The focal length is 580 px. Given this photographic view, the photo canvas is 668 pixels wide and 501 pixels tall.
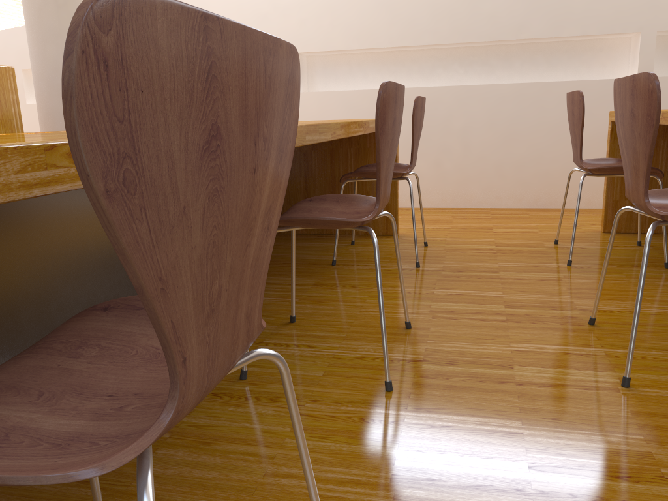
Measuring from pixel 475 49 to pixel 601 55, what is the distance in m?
0.79

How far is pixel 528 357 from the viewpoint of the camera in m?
1.49

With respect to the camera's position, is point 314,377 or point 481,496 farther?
point 314,377

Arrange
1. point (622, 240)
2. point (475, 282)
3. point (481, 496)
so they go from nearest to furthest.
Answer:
1. point (481, 496)
2. point (475, 282)
3. point (622, 240)

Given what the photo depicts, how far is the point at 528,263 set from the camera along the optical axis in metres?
2.42

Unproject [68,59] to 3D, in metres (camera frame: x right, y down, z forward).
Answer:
(-0.13, -0.10, 0.29)

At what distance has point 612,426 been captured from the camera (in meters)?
1.16

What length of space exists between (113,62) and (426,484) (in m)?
0.89

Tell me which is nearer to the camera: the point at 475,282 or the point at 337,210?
the point at 337,210

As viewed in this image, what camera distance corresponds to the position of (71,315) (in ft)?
5.41

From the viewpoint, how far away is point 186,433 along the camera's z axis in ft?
3.88

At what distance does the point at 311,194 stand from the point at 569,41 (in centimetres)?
202

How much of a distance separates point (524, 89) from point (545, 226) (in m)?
0.98

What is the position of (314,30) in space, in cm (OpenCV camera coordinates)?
(-13, -146, 384)

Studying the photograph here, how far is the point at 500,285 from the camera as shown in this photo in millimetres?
2120

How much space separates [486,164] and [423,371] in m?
2.62

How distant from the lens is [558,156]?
12.0 feet

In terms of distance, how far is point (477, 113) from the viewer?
372cm

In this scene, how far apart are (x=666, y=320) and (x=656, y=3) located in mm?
2483

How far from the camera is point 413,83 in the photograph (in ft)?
13.1

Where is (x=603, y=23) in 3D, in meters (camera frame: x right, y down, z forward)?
(1.60, -1.35, 3.44)

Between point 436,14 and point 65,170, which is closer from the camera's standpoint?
point 65,170

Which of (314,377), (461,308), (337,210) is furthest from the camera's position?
(461,308)
